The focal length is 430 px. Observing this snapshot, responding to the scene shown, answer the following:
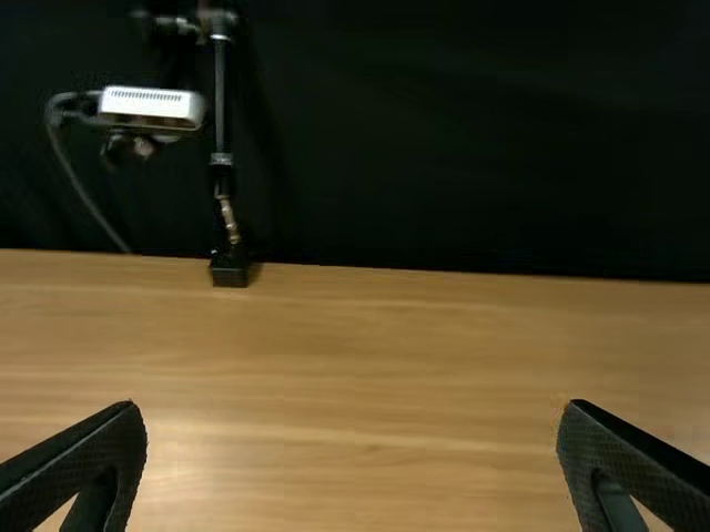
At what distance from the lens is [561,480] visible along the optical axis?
0.393 meters

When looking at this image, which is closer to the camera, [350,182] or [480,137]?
[480,137]

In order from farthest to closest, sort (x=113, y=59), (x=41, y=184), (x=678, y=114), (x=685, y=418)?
(x=41, y=184), (x=113, y=59), (x=678, y=114), (x=685, y=418)

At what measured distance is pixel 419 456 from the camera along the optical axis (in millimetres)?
411

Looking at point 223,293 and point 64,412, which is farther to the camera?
point 223,293

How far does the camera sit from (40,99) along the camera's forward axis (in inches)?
23.01

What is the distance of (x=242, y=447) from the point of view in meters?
0.419

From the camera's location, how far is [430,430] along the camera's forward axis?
0.427 metres

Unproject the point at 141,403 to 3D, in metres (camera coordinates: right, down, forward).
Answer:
(-0.218, 0.144, 0.452)

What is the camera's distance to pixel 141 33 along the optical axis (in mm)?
493

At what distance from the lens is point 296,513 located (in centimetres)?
37.8

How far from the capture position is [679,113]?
473 millimetres

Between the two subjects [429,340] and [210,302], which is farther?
[210,302]

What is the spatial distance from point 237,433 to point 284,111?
39.1 centimetres

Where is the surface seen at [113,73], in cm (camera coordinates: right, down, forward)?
(-29.8, -24.8, 54.2)

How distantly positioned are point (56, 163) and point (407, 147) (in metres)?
0.533

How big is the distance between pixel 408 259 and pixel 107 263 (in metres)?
0.443

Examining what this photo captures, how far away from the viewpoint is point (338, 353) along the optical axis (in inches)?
19.31

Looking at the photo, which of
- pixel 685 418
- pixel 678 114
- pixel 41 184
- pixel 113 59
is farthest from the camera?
pixel 41 184

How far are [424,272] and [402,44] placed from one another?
0.276 metres

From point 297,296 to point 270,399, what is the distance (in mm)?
142

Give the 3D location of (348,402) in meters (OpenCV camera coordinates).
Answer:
(0.001, 0.141, 0.449)

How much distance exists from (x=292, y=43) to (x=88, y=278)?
15.95 inches
